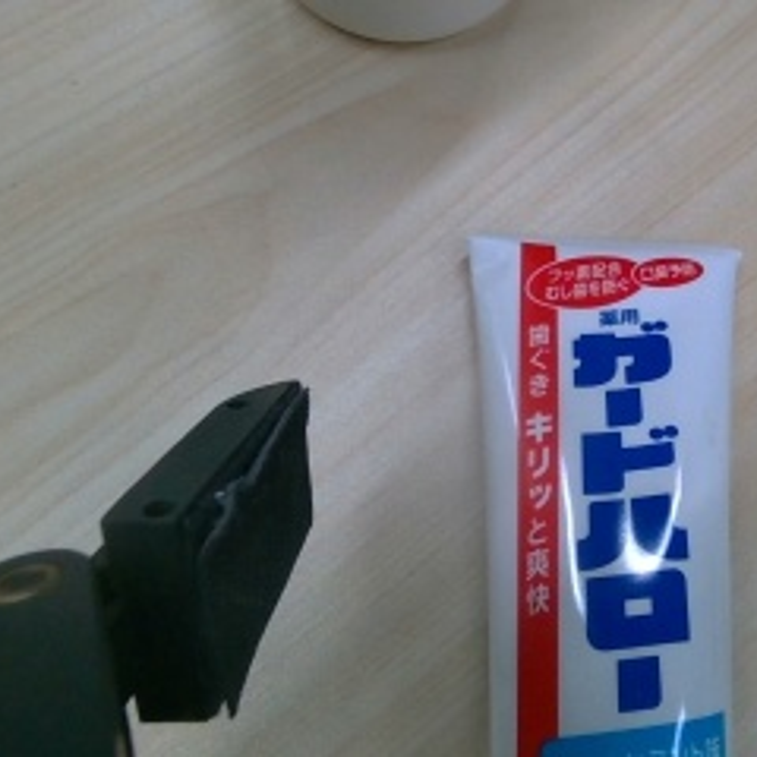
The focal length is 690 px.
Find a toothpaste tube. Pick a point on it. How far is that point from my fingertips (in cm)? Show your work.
Where the fingertips would meet: at (538, 424), depth ≈ 11.4 cm
Toothpaste tube: at (604, 313), depth ≈ 14.1 cm
Ahead = object depth − fingertip depth = 14.1 − 11.4 = 2.7 cm
Right of the fingertips ≈ 1.6 cm
Down from the fingertips ≈ -2.1 cm
Distance = √(ahead² + right² + down²) = √(2.7² + 1.6² + (-2.1)²) = 3.8 cm
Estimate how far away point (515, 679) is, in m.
0.116
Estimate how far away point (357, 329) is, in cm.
15.6
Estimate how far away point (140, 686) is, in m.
0.068
